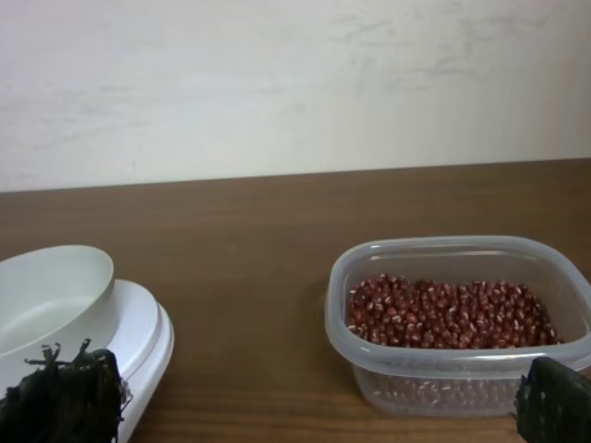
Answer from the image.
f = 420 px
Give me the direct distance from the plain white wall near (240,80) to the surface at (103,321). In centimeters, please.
approx. 39.2 cm
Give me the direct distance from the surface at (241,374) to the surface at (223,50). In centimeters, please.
approx. 42.3 cm
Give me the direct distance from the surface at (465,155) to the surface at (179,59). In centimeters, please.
approx. 41.9 cm
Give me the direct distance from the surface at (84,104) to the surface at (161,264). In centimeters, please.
approx. 31.2 cm
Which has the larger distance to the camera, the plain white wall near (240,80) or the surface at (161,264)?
the plain white wall near (240,80)
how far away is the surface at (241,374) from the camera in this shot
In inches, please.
approx. 12.4 in
